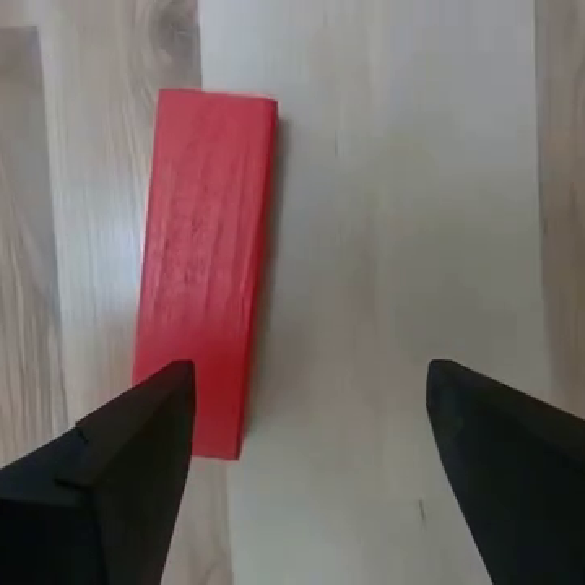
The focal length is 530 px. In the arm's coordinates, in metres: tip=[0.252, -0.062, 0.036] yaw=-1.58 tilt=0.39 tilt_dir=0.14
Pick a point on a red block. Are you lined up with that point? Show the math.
Red block: at (215, 127)
Spot straight below the gripper: (307, 371)
Offset right in the image ≈ -0.022 m
Offset up in the image ≈ 0.060 m
Image right, in the arm's axes = (cos(yaw), sin(yaw)) = (cos(-1.58), sin(-1.58)) = (-0.009, -1.000)
Image up, in the arm's axes = (-sin(yaw), cos(yaw)) = (1.000, -0.009)
Move = offset right * image right + offset up * image up = -0.022 * (-0.009, -1.000) + 0.060 * (1.000, -0.009) = (0.060, 0.021) m
Goal = tip + move = (0.252, -0.062) + (0.060, 0.021) = (0.312, -0.041) m
Length of the move = sqrt(0.060^2 + 0.021^2) = 0.064 m
Lined up (within 0.02 m)? 0.064 >= 0.02, so no
